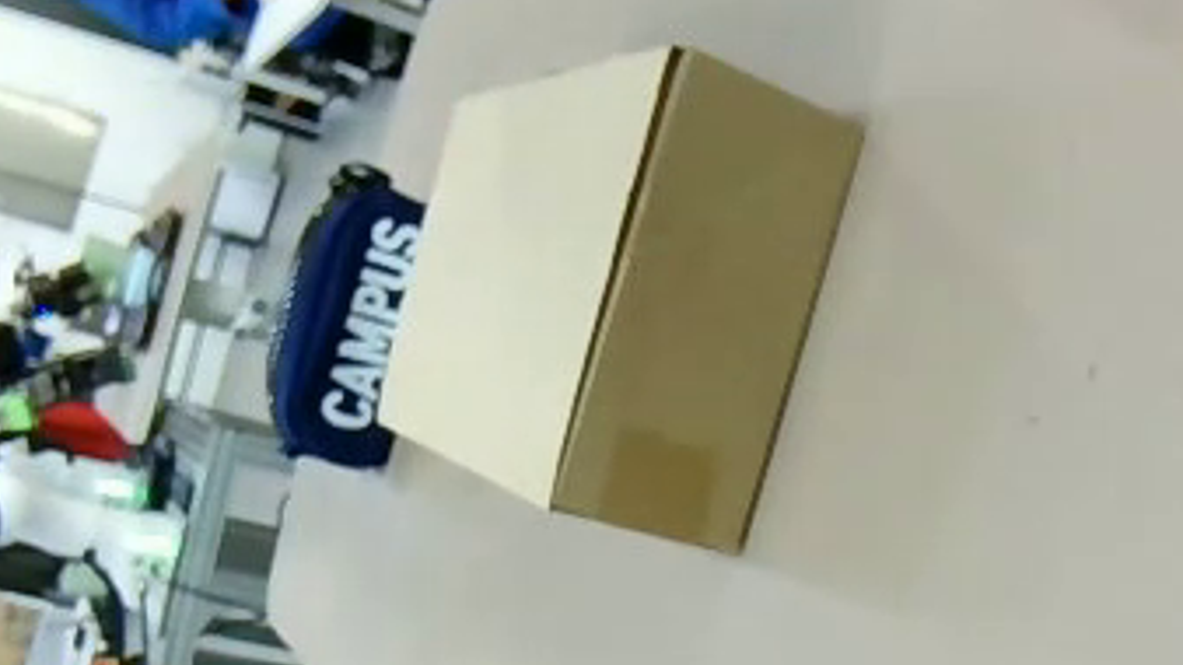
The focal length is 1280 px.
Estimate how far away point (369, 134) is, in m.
4.583
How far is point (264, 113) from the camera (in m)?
5.587
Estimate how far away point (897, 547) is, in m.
0.434
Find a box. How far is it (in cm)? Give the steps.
Location: (635, 215)
Opposite edges: (548, 504), (680, 50)
Apparent size = sqrt((680 - 548)^2 + (504 - 50)^2) = 473 px
Physical size: about 18.0 cm
Distance from the camera = focal length * physical size / apparent size = 1280 * 18.0 / 473 = 48.7 cm
